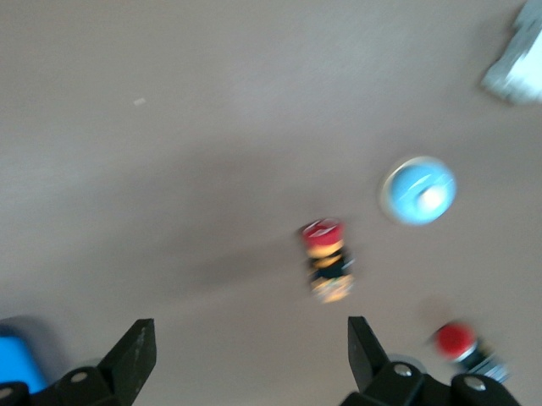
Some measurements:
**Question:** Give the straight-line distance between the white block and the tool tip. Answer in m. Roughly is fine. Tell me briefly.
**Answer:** About 0.29 metres straight-line.

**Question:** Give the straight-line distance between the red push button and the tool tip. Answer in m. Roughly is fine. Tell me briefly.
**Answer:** About 0.29 metres straight-line.

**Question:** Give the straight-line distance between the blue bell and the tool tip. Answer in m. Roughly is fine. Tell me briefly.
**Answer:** About 0.21 metres straight-line.

